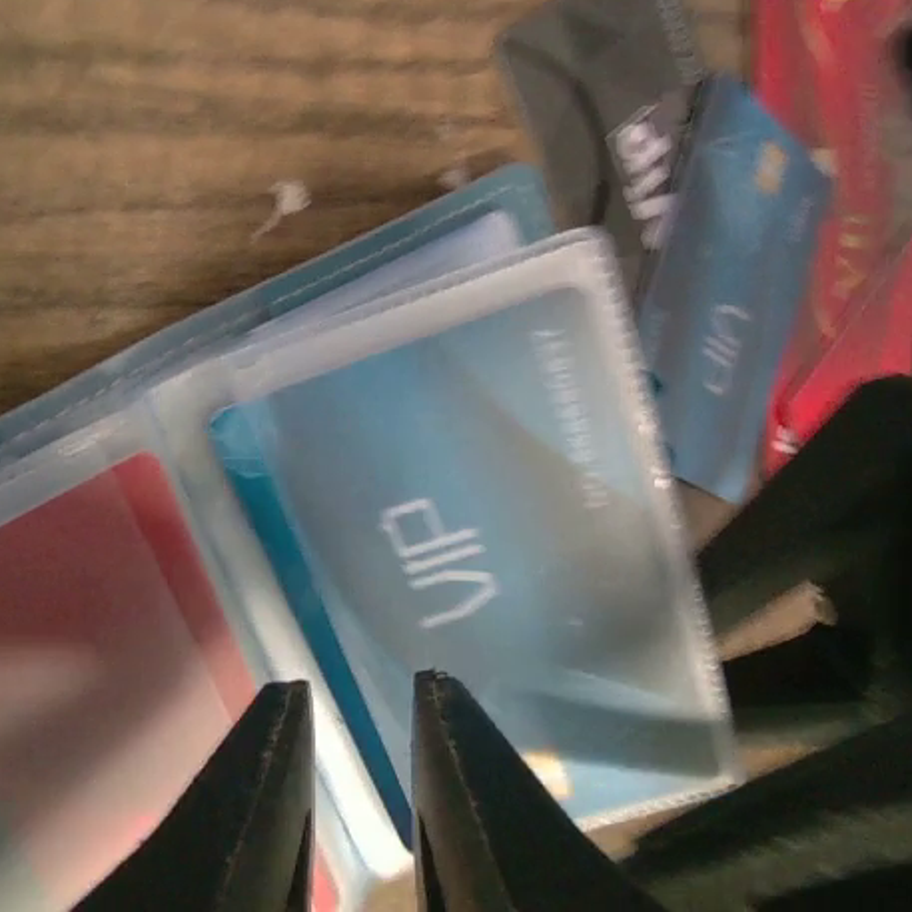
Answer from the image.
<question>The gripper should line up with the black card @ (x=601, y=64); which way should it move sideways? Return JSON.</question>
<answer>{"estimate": "right"}</answer>
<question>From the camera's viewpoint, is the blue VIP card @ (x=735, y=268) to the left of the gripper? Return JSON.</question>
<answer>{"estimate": false}</answer>
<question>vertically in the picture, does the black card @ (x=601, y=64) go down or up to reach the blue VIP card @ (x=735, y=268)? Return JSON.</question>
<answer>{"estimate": "down"}</answer>
